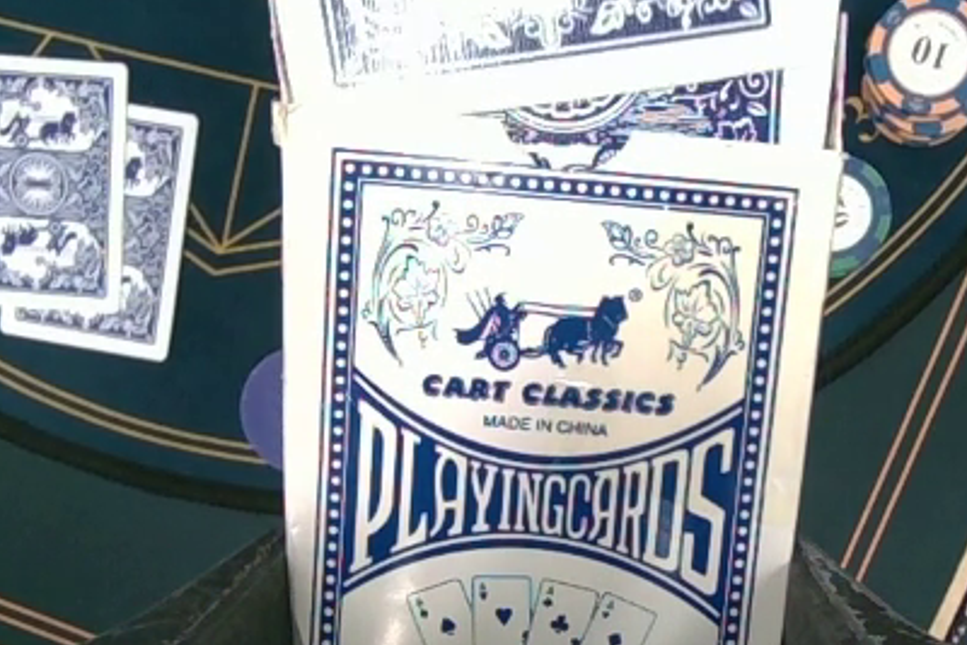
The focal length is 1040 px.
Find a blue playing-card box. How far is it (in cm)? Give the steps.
Pixel: (552, 315)
Edge pixels: (285, 449), (795, 497)
Apparent size = √((795 - 285)² + (497 - 449)²) = 512 px
Physical size ≈ 6.2 cm
Depth = focal length · physical size / apparent size = 1040 · 6.2 / 512 = 12.6 cm
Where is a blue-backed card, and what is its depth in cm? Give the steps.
Pixel: (32, 107)
Edge pixels: (33, 308), (40, 60)
Apparent size = √((40 - 33)² + (308 - 60)²) = 248 px
Physical size ≈ 8.8 cm
Depth = focal length · physical size / apparent size = 1040 · 8.8 / 248 = 36.9 cm
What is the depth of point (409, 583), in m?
0.127
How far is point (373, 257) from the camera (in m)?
0.121
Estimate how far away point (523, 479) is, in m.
0.125
